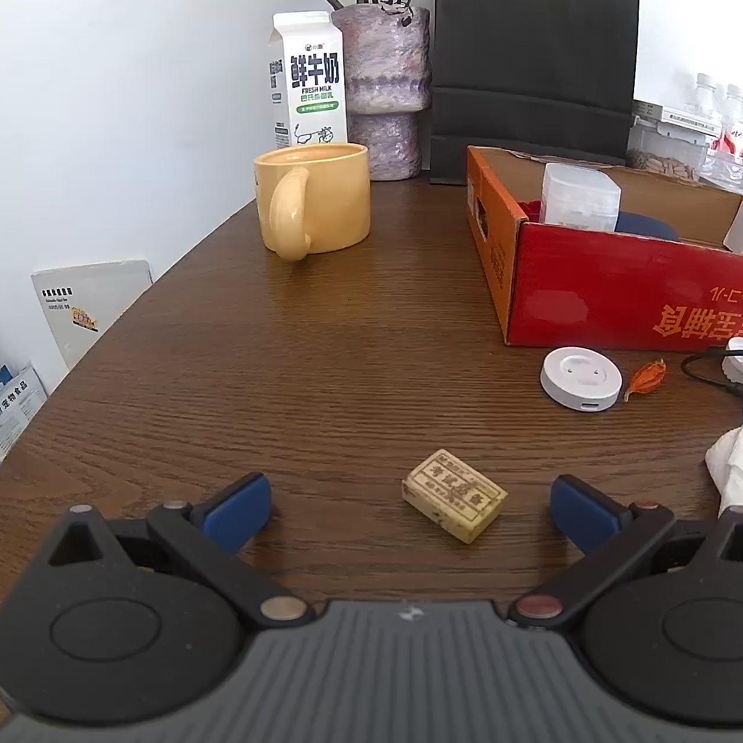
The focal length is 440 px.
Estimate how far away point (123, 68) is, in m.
0.498
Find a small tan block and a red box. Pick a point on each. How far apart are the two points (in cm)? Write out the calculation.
Small tan block: pixel (455, 495), depth ≈ 14.3 cm
Red box: pixel (562, 287), depth ≈ 20.6 cm
Difference across the image ≈ 10.3 cm
Depth difference = 20.6 − 14.3 = 6.3 cm
Total distance = √(difference across the image² + depth difference²) = √(10.3² + 6.3²) = 12.1 cm
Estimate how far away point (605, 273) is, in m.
0.199
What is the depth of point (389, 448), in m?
0.177
